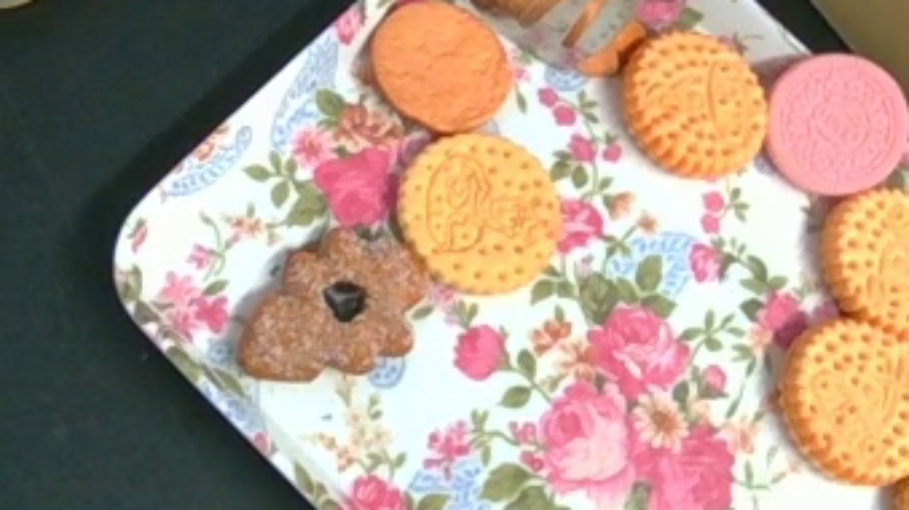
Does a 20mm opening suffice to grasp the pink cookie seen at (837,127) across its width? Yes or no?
No.
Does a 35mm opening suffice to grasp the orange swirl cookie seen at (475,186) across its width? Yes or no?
No.
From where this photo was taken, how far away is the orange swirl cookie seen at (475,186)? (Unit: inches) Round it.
13
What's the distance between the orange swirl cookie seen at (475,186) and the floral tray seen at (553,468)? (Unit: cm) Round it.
8
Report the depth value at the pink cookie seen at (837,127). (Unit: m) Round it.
0.36
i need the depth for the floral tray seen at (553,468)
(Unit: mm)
319
